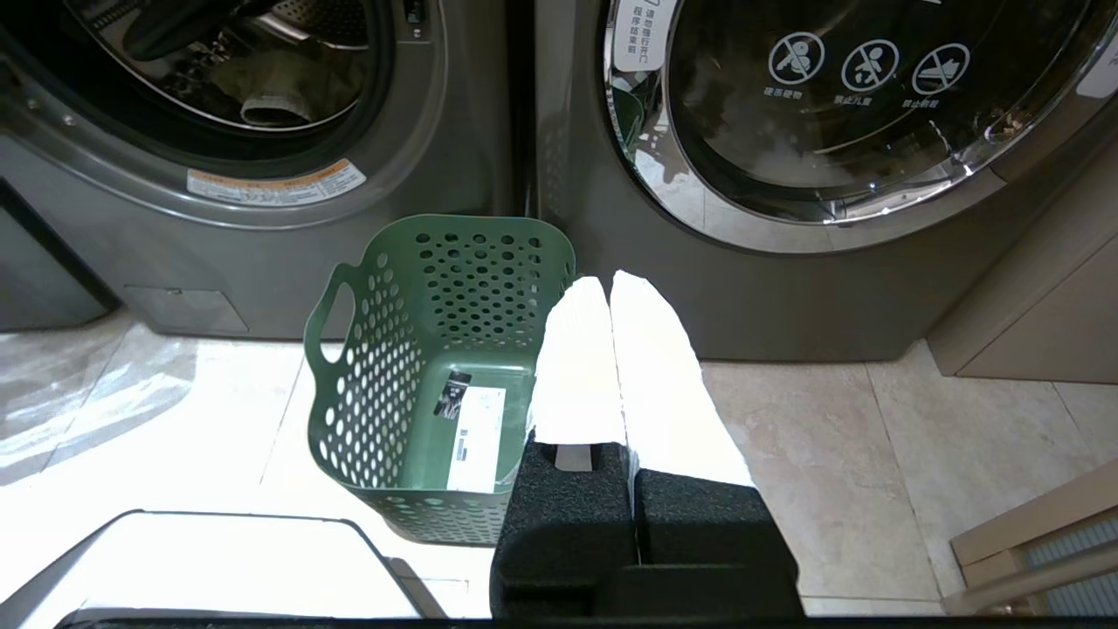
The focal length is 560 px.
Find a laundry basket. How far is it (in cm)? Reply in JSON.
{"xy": [418, 366], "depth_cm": 93.7}
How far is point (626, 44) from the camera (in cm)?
55.7
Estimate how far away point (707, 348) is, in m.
0.978
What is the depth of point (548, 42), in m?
0.584
